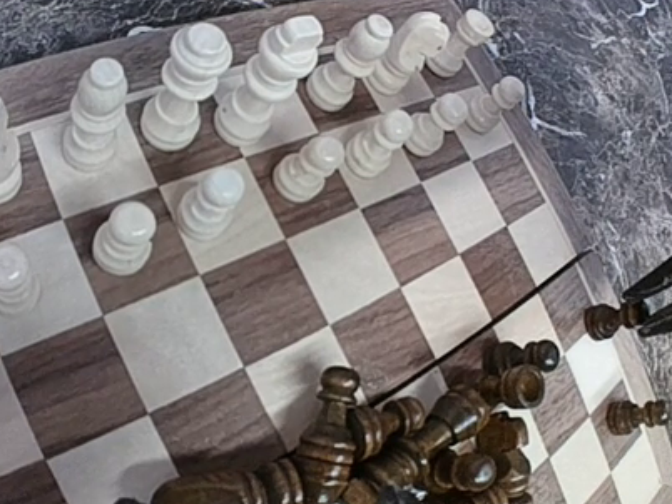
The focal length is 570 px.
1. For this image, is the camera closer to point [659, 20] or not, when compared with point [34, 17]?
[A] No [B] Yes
A
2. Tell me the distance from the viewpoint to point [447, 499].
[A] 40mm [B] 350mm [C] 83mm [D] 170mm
D
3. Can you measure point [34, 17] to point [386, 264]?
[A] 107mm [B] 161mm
B
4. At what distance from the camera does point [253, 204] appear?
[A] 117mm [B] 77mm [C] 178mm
C
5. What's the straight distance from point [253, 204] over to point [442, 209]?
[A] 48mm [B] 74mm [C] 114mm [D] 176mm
B
